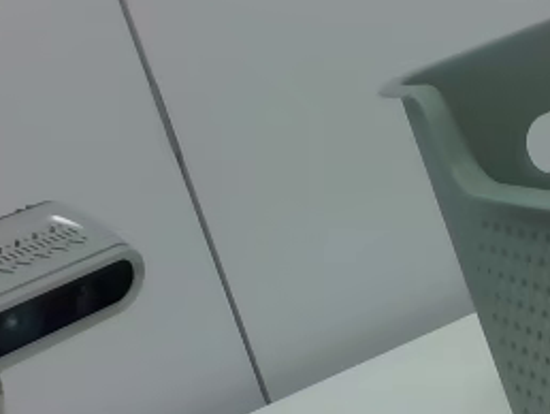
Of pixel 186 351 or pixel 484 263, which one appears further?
pixel 186 351

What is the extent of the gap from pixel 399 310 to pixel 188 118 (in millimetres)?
198

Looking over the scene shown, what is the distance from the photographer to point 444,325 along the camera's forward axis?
35.13 inches

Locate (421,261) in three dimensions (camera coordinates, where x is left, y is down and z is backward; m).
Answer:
(-0.101, 0.038, -0.885)

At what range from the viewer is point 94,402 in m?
0.845

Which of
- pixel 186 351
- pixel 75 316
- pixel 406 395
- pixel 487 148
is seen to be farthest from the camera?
pixel 186 351

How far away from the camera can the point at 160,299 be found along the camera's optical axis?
0.848 m

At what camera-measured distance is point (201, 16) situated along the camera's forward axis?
829mm

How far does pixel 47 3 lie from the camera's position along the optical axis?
2.642 feet

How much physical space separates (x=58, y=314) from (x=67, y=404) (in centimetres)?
42.0

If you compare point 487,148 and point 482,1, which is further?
point 482,1

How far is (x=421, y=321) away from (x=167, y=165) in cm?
20.7

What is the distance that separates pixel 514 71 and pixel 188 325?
36.9 cm

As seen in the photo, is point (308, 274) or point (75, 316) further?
point (308, 274)

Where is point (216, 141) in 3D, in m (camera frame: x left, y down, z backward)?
(0.038, -0.042, -0.843)

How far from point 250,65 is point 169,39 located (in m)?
0.055

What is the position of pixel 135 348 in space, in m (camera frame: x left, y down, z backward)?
(0.091, 0.093, -0.848)

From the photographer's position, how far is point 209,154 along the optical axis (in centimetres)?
84.3

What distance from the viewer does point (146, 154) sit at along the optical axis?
32.79 inches

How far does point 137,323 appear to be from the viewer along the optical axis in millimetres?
846

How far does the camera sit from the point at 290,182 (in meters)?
0.858

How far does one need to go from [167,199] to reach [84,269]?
0.405 m

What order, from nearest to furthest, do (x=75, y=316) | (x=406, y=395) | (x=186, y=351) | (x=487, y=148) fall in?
(x=75, y=316), (x=487, y=148), (x=406, y=395), (x=186, y=351)
